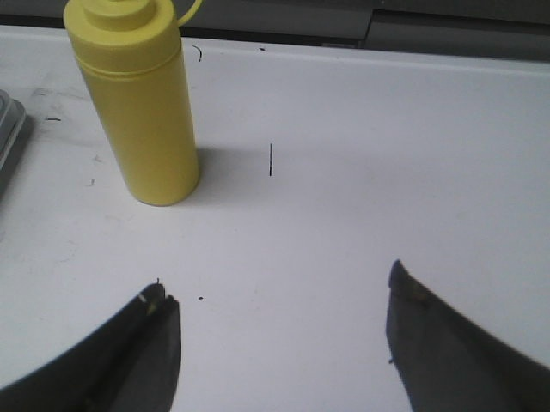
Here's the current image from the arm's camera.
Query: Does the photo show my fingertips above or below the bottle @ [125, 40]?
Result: Below
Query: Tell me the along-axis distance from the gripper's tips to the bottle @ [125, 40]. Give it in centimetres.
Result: 14.3 centimetres
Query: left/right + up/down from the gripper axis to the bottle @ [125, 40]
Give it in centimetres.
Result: Left: 8.2 centimetres, then up: 6.9 centimetres
